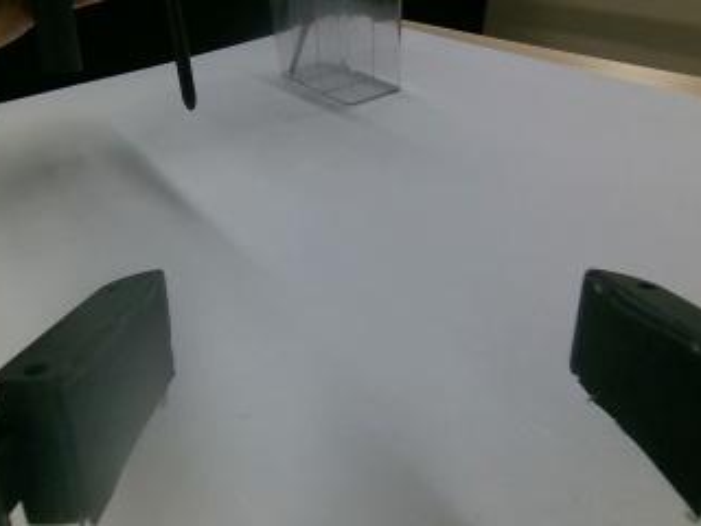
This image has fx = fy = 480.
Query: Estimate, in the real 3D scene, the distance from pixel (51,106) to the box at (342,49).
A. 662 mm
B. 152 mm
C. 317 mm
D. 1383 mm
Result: C. 317 mm
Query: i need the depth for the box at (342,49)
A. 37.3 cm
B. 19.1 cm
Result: A. 37.3 cm
